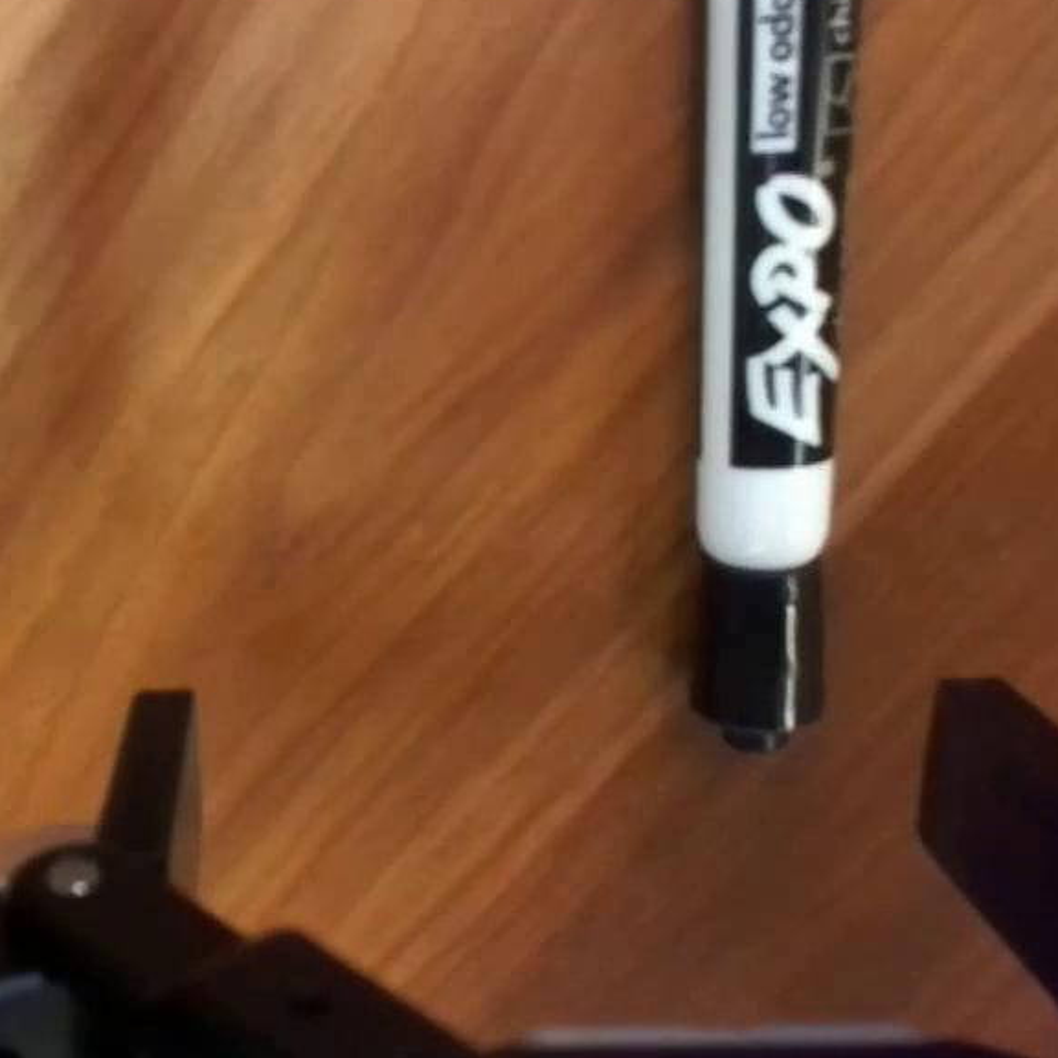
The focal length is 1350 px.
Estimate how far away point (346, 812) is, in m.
0.216
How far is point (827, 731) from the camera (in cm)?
20.7
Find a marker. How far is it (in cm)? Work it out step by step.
Position in the image: (768, 337)
Edge pixels: (698, 327), (835, 333)
Size in the image = √((835 - 698)² + (333 - 327)²) = 137 px
Actual size ≈ 1.7 cm
Distance = focal length · actual size / size in the image = 1350 · 1.7 / 137 = 16.8 cm
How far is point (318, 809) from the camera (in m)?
0.216
